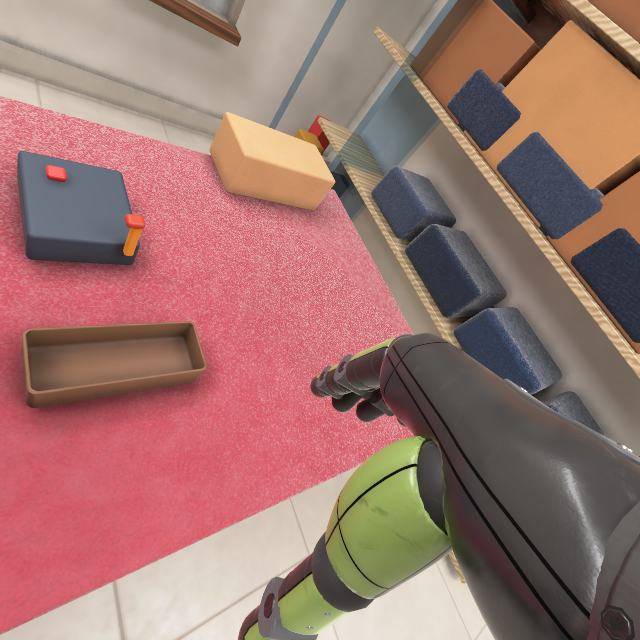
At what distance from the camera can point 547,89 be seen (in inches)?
50.27

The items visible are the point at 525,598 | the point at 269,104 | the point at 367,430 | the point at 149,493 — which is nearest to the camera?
the point at 525,598

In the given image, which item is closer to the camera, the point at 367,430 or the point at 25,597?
the point at 25,597

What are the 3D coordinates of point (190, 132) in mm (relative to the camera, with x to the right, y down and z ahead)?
(-820, -1187, 2287)

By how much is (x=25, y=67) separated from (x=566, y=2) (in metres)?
2.302

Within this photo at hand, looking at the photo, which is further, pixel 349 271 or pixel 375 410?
pixel 349 271

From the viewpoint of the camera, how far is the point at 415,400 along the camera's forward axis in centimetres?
10.8

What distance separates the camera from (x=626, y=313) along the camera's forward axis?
1141mm

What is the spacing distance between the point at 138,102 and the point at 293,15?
1006mm

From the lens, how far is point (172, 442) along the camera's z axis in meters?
0.525

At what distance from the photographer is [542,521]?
6.3cm

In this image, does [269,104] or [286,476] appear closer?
[286,476]

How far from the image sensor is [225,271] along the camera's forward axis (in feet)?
2.512

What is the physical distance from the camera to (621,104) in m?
1.132

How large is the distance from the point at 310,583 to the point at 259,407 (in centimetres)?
54.2

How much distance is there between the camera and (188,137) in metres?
2.247

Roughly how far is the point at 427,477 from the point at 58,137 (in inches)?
35.62

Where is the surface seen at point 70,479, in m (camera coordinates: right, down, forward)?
(-0.302, 0.193, 0.437)

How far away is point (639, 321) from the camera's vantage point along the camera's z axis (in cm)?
111.9

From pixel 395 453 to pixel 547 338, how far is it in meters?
1.790

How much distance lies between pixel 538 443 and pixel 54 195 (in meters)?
0.704

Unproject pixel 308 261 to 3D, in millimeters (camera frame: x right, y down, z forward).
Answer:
(-30, -155, 955)

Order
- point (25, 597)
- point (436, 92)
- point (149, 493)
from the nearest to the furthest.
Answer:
point (25, 597), point (149, 493), point (436, 92)
